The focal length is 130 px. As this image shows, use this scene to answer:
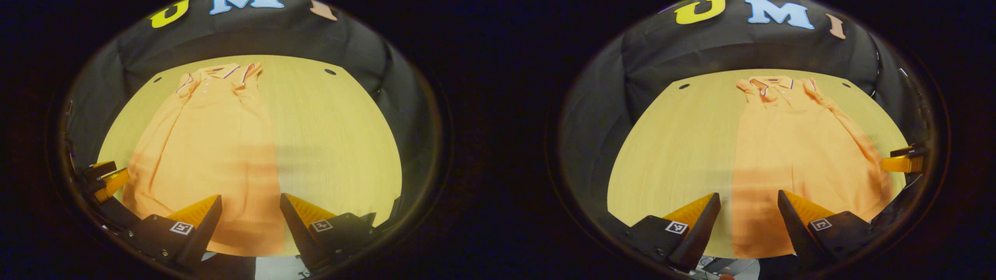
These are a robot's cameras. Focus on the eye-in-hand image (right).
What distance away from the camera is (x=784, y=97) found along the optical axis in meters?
0.352

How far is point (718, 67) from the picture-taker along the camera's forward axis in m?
0.580

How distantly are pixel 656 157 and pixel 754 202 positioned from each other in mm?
256

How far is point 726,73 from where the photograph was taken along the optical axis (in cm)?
57.6

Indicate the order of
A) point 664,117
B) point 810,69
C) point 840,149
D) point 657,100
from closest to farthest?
point 840,149 < point 664,117 < point 657,100 < point 810,69

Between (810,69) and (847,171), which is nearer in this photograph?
(847,171)

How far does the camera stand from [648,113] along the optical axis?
0.388 metres

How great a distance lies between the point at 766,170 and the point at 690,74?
762 millimetres

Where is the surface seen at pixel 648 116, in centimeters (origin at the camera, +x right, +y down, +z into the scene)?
(-39.7, -12.1, 37.6)

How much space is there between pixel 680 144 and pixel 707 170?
11.3cm

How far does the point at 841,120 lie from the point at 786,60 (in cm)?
53.6

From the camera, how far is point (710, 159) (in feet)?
0.777

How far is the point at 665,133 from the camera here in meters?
0.299

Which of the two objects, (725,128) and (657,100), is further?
(657,100)

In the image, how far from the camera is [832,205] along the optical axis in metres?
0.148

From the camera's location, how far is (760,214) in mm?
159

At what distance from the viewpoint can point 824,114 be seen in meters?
0.296

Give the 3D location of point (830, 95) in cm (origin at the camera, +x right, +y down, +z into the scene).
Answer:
(33.1, -21.1, 37.7)

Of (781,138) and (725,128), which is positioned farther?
(725,128)

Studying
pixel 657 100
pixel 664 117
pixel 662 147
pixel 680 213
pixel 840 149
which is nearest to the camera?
pixel 680 213

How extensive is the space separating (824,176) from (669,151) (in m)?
0.337

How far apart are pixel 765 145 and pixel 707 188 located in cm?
14.4

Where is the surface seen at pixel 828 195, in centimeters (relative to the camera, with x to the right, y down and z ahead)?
(14.0, 10.3, 16.3)
